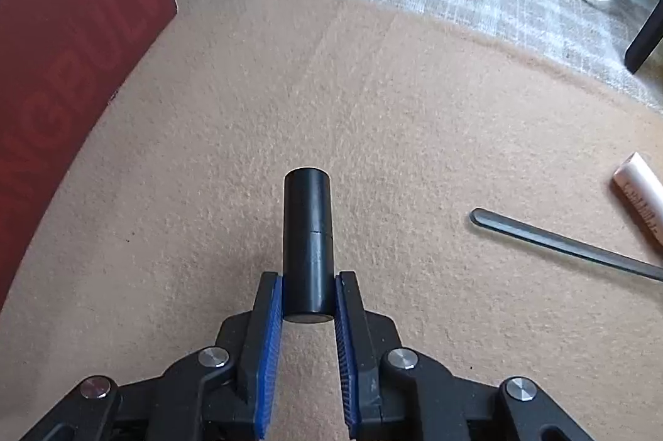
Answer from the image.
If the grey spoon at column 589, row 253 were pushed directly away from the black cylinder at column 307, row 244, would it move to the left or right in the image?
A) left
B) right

B

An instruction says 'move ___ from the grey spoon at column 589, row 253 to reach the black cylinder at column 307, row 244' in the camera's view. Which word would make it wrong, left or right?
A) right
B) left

A

